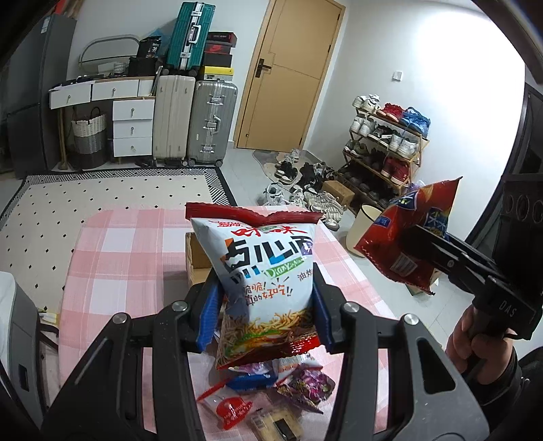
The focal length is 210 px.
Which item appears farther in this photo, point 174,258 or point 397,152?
point 397,152

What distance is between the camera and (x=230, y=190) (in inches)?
85.55

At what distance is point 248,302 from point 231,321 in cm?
2.1

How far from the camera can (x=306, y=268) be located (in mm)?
95

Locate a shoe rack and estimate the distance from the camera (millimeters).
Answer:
[383, 146], 1834 millimeters

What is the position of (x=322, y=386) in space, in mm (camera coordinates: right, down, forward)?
(99, 306, 271)

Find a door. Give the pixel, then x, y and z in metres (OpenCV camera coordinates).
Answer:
[288, 75], at (0.325, -2.112, 2.666)

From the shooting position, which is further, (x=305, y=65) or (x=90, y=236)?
(x=305, y=65)

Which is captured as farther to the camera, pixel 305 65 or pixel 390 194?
pixel 305 65

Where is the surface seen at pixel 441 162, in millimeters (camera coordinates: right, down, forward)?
(1741, -522, 1517)

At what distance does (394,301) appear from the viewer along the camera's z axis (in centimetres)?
136.0

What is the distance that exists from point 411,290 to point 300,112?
2986 millimetres

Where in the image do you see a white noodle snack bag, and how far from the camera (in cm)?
[268, 268], 8.9 cm

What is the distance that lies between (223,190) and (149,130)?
1079 millimetres

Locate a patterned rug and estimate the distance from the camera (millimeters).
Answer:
(101, 193), 1489 millimeters

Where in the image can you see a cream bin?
(363, 231)

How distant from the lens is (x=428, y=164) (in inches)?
65.23

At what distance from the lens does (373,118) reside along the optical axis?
2.048m

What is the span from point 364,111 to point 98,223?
8.355 feet

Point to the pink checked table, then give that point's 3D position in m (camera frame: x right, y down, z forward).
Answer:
(118, 258), at (-0.398, 0.117, 0.454)

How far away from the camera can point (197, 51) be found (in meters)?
1.659

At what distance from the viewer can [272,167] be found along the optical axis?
282.4 cm

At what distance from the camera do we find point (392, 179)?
1.785 metres
